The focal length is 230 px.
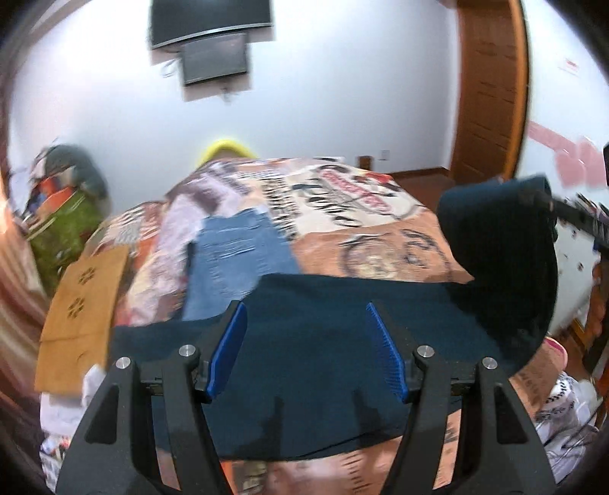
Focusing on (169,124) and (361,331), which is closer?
(361,331)

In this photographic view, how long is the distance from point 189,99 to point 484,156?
237.0cm

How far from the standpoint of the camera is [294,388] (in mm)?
210

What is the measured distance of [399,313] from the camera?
27.4 cm

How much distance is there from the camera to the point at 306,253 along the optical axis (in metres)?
0.43

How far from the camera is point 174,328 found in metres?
0.30

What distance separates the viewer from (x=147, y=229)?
77.2 centimetres

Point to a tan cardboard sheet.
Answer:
(83, 308)

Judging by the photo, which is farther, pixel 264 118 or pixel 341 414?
pixel 264 118

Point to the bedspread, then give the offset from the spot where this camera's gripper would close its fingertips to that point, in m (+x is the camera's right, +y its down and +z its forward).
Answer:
(342, 213), offset (0.089, -0.112, 0.416)

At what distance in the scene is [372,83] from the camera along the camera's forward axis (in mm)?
1395

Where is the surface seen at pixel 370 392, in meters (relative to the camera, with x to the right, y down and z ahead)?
(0.065, 0.147, 0.194)

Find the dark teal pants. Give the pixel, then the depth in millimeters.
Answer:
[324, 342], 243 millimeters

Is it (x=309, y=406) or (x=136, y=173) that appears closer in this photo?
(x=309, y=406)

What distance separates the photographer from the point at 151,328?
0.29m

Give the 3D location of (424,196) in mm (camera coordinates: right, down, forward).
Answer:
(989, -406, 1736)

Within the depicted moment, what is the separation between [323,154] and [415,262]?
142.2 centimetres

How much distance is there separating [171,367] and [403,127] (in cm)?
215.2

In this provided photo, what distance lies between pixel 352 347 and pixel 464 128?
2379 mm

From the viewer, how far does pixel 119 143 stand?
40.83 inches

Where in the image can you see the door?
(491,88)
